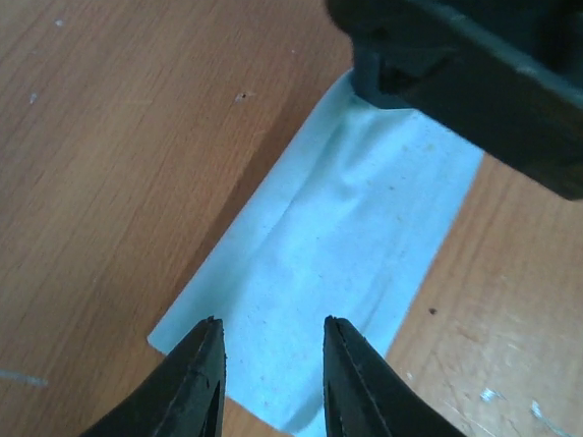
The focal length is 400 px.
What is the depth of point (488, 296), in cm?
14.9
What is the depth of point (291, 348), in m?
0.141
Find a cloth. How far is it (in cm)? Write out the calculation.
Location: (338, 236)
Edges: (249, 200), (406, 313)
Span in the image = √((406 − 249)² + (313 − 200)²) = 193 px
Physical span ≈ 7.2 cm
Depth = focal length × physical span / span in the image = 400 × 7.2 / 193 = 14.9 cm
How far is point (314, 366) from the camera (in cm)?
14.0
